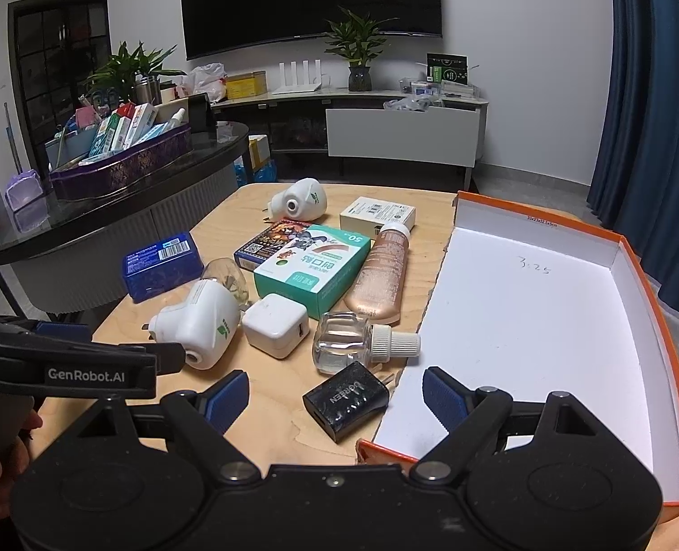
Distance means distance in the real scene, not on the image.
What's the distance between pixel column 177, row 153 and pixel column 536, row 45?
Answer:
~166.9 centimetres
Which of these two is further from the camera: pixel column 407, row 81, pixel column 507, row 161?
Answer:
That would be pixel column 507, row 161.
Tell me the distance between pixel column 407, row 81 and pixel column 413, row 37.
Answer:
31.1 centimetres
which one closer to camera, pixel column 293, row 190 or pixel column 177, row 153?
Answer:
Pixel column 293, row 190 is closer.
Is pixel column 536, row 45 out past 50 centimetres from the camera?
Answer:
Yes.
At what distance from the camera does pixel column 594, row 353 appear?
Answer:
23.2 centimetres.
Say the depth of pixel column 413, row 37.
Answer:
About 133.2 centimetres.
